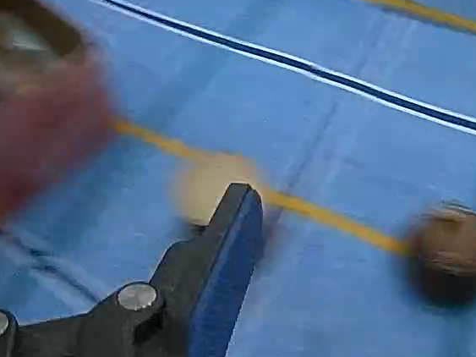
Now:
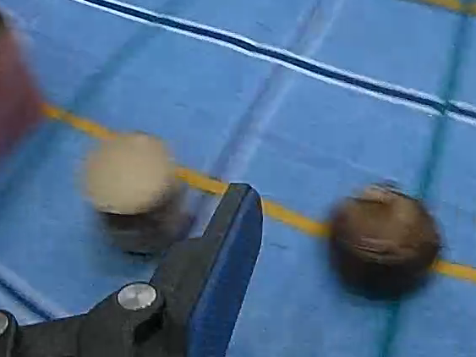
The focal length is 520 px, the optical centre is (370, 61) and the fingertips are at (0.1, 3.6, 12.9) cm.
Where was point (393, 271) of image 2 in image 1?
[462, 283]
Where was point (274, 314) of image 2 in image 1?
[352, 321]
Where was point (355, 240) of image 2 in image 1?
[430, 254]
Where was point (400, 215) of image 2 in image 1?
[470, 232]
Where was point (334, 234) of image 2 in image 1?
[409, 249]
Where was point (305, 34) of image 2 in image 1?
[368, 61]
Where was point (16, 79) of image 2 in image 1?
[94, 96]
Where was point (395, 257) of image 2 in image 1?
[467, 270]
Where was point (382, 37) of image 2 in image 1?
[441, 67]
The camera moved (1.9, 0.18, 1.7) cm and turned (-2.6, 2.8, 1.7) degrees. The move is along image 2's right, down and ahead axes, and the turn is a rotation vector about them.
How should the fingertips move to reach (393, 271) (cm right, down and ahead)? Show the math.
Match in image 1: (462, 283)
Lens distortion: too large to triangulate
Estimated depth ≈ 15.6 cm
Right of the camera ≈ 0.7 cm
Down from the camera ≈ 6.7 cm
Offset = (right, down, depth) - fingertips = (0.7, 6.7, 15.6) - (0.1, 3.6, 12.9) = (0.6, 3.1, 2.7) cm
Is that point where the fingertips would close? no
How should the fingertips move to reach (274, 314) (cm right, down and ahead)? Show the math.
Match in image 1: (352, 321)
Lens distortion: too large to triangulate
Estimated depth ≈ 15.1 cm
Right of the camera ≈ -3.1 cm
Down from the camera ≈ 8.1 cm
Offset = (right, down, depth) - fingertips = (-3.1, 8.1, 15.1) - (0.1, 3.6, 12.9) = (-3.2, 4.5, 2.2) cm
Is that point where the fingertips would close? no
